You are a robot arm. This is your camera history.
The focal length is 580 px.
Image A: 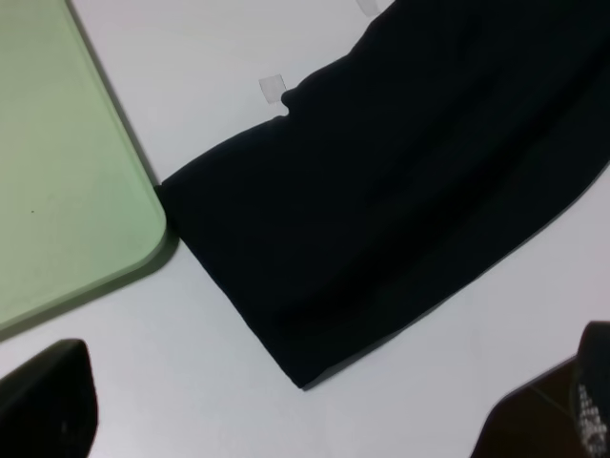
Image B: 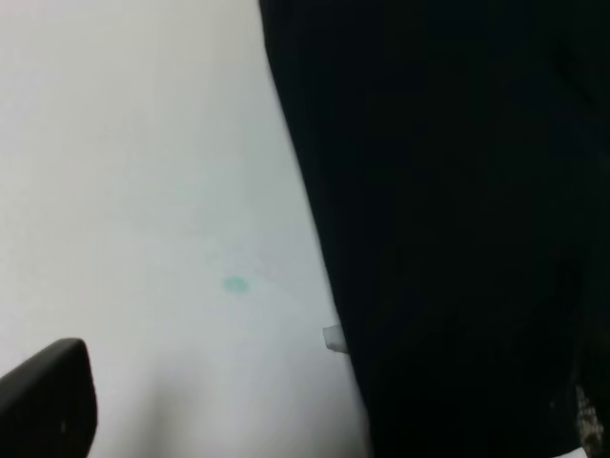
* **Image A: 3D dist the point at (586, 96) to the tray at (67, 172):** 39.1 cm
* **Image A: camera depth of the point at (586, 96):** 44.0 cm
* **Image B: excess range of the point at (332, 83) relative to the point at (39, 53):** 3.5 cm
